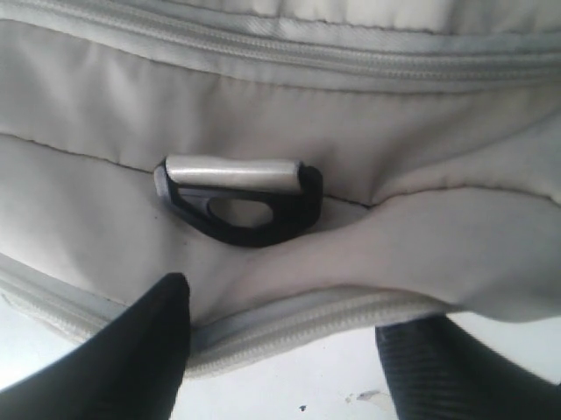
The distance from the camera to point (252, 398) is 28.9 centimetres.
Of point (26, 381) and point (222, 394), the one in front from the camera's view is point (26, 381).
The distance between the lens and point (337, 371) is 27.1 centimetres.
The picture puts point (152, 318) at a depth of 9.1 centimetres.
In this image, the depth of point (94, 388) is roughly 6.7 centimetres.
